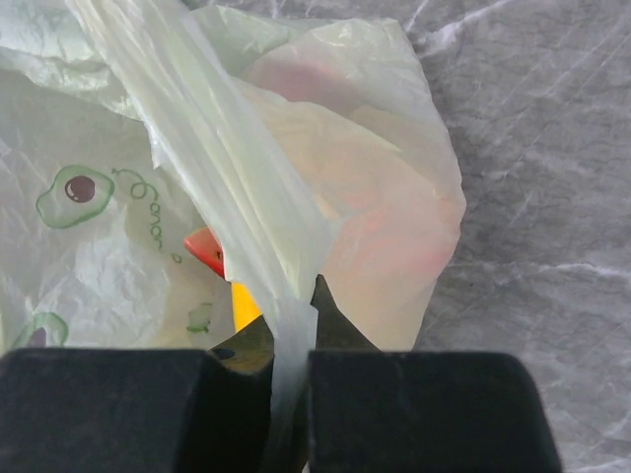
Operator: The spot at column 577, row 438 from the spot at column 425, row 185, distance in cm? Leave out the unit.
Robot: 21.5
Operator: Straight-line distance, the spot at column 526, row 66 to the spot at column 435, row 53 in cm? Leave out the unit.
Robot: 6.1
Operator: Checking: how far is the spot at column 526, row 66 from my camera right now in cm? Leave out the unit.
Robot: 25.2
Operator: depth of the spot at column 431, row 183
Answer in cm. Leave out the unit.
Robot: 25.6
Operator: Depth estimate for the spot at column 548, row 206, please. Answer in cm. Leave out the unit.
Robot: 26.1
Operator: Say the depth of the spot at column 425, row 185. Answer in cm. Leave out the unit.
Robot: 25.5
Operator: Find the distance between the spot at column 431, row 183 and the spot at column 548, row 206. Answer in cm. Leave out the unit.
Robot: 8.3
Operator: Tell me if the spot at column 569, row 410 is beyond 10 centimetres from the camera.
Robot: yes
